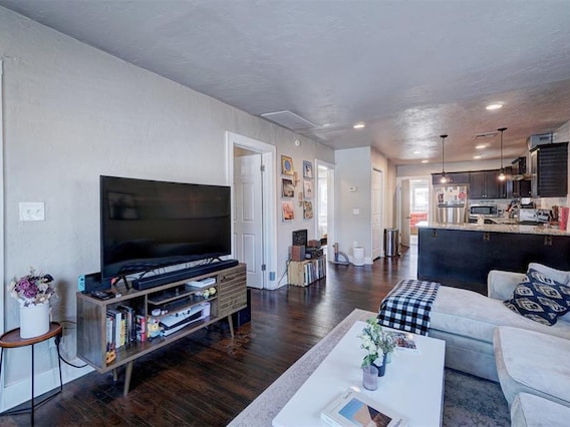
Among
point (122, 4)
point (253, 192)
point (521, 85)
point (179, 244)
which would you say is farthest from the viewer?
point (253, 192)

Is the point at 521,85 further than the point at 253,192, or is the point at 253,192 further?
the point at 253,192

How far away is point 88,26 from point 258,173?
8.70 feet

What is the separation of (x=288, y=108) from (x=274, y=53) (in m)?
1.35

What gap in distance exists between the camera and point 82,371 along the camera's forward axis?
2.18 meters

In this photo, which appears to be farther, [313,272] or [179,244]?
[313,272]

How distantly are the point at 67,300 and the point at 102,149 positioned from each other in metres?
1.17

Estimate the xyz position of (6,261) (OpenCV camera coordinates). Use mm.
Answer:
(-1764, 301, 1808)

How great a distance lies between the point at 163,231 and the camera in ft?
7.86

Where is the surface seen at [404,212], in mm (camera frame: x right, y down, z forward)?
(3740, -21, 9184)

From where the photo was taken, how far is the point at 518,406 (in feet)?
4.34

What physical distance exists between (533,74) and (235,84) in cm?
284

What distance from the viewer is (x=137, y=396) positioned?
1.97 meters

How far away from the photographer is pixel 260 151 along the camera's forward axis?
166 inches

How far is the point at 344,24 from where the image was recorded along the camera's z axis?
78.5 inches

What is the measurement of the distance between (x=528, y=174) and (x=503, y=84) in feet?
10.5

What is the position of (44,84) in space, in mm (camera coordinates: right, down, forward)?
(-1654, -888, 1968)

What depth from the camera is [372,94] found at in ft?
10.7

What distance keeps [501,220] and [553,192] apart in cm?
329

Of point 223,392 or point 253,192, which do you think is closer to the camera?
point 223,392

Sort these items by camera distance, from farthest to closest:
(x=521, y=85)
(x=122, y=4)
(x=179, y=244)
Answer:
1. (x=521, y=85)
2. (x=179, y=244)
3. (x=122, y=4)

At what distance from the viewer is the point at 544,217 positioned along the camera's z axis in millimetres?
5204

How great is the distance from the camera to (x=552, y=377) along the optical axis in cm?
148
